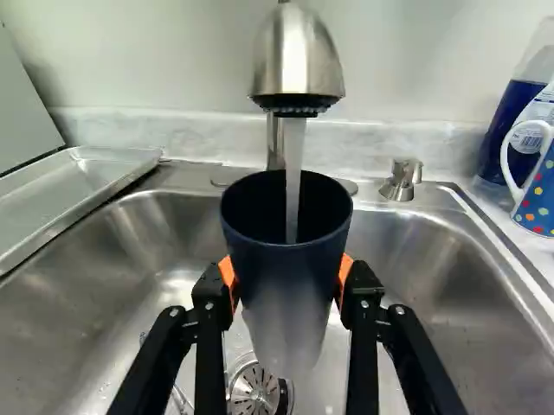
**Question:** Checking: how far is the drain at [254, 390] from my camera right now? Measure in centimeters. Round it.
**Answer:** The drain at [254, 390] lies at roughly 31 centimeters from the camera.

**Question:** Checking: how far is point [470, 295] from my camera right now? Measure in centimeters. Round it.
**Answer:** Point [470, 295] lies at roughly 26 centimeters from the camera.

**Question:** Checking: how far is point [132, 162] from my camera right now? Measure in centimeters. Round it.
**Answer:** Point [132, 162] lies at roughly 42 centimeters from the camera.

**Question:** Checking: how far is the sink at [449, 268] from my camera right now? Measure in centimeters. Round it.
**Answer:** The sink at [449, 268] lies at roughly 29 centimeters from the camera.

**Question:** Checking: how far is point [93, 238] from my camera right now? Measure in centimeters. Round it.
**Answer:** Point [93, 238] lies at roughly 29 centimeters from the camera.

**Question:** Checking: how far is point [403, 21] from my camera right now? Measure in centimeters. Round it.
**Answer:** Point [403, 21] lies at roughly 30 centimeters from the camera.

